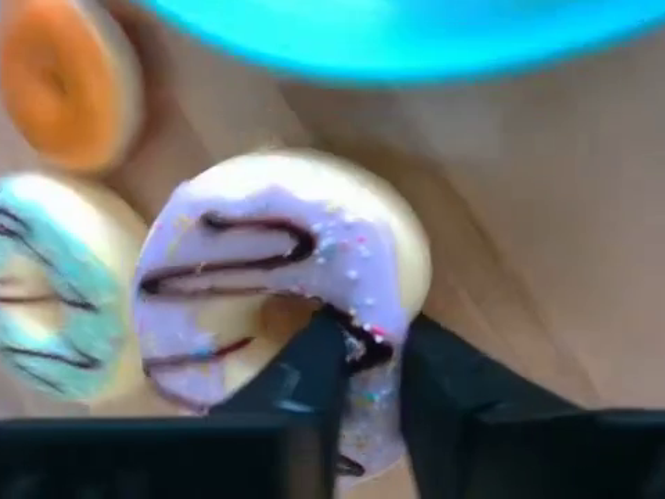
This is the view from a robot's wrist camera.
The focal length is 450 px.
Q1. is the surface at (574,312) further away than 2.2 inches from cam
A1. Yes

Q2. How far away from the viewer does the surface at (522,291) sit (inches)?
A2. Looks like 4.3 inches.

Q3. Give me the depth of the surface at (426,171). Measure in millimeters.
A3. That's 111 millimeters.

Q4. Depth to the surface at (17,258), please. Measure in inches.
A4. Roughly 5.5 inches.

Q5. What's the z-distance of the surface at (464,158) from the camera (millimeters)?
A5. Its depth is about 107 millimeters.

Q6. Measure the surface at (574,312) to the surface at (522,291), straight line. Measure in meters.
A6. That's roughly 0.012 meters.

